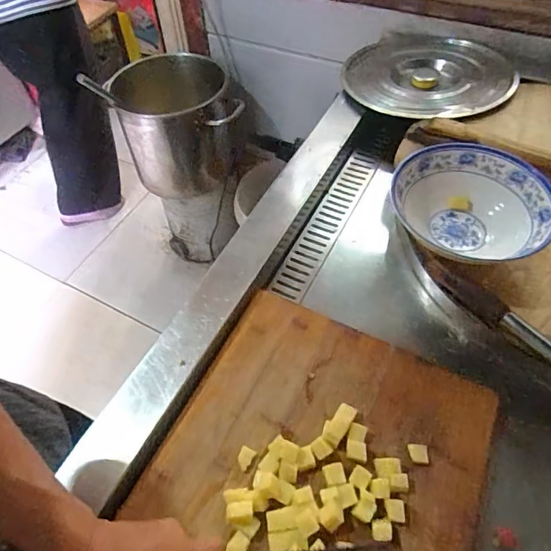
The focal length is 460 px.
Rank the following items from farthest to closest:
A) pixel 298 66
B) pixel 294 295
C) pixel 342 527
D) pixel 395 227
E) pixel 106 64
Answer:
pixel 106 64, pixel 298 66, pixel 395 227, pixel 294 295, pixel 342 527

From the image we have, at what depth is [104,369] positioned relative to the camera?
1.491 meters

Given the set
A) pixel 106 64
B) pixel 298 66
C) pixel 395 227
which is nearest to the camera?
pixel 395 227

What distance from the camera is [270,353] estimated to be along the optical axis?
591 mm

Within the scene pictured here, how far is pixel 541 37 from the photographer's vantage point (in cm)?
88.8

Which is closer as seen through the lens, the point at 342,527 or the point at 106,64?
the point at 342,527

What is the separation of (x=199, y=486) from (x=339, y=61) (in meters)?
0.983

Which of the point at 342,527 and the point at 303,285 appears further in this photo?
the point at 303,285

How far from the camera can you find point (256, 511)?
481 mm

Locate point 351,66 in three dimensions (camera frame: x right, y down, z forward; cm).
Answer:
(16.3, -44.9, 95.1)

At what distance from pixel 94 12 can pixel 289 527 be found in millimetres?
2418

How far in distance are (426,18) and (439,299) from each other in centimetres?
66.9

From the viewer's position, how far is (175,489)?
50.5 centimetres

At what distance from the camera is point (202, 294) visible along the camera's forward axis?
2.003 feet

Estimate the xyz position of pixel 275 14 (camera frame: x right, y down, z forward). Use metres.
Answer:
(-0.001, -0.663, 1.105)

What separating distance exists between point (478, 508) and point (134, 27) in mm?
2565

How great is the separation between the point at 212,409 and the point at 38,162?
1904mm

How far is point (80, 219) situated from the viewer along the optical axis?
1.768 m

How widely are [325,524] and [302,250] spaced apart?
0.363 metres

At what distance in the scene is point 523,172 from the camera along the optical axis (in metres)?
0.609

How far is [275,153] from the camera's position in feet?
4.054

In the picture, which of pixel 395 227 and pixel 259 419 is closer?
pixel 259 419

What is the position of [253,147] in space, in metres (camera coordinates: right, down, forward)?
(-0.062, -0.354, 1.230)
